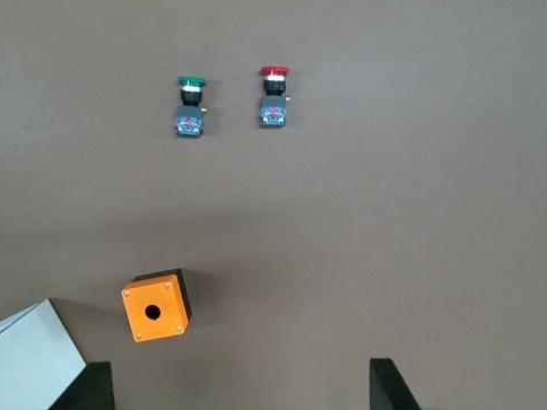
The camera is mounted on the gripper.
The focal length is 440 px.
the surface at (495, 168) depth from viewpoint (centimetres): 62.6
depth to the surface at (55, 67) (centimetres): 61.1
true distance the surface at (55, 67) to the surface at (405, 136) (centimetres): 50.2
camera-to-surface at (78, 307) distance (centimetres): 66.6
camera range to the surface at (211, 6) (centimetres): 59.6
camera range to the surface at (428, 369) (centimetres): 67.6
